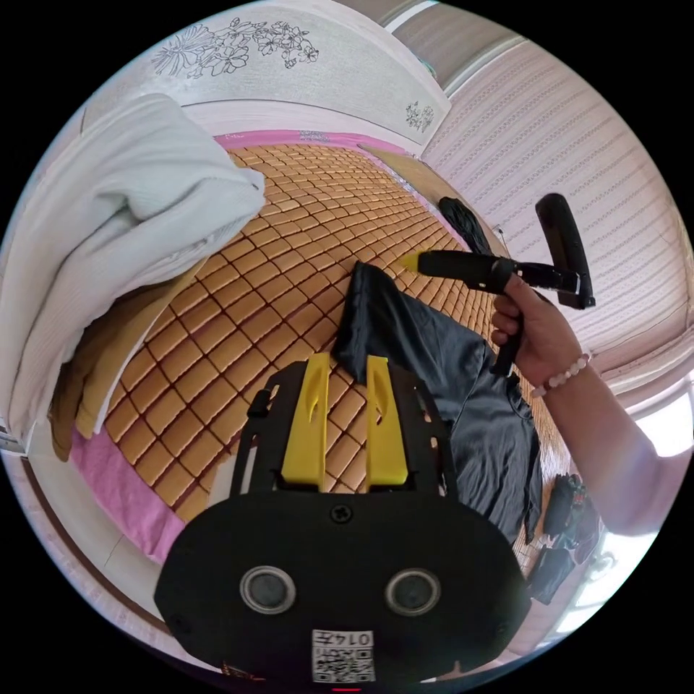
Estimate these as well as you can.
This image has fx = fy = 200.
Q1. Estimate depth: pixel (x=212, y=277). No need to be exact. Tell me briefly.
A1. Pixel (x=212, y=277) sits about 20 cm away.

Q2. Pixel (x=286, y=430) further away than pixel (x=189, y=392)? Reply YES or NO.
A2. NO

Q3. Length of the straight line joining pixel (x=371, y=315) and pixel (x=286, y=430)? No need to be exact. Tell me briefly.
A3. The distance is about 24 cm.

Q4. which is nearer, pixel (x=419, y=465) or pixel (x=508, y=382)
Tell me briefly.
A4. Pixel (x=419, y=465).

